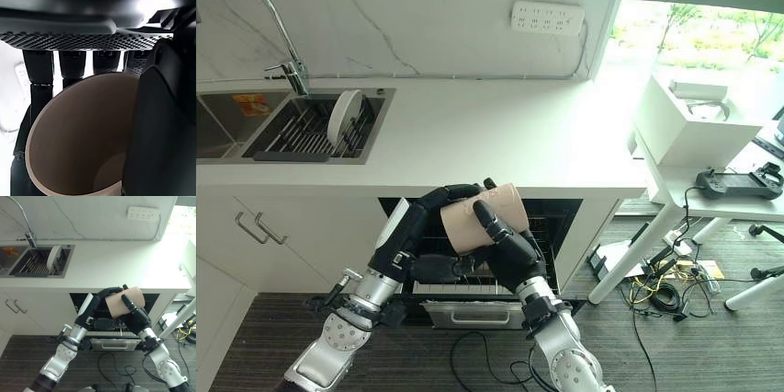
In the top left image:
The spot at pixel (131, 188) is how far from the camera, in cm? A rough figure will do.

I'd estimate 8 centimeters.

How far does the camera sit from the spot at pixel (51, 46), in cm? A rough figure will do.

Roughly 10 centimeters from the viewpoint.

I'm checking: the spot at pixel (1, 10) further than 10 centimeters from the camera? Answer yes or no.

No.

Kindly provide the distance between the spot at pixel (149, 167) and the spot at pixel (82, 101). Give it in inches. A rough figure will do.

They're about 3 inches apart.

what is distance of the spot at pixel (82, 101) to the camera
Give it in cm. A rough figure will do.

About 13 centimeters.

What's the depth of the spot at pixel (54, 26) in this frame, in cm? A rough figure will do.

Looks like 6 centimeters.

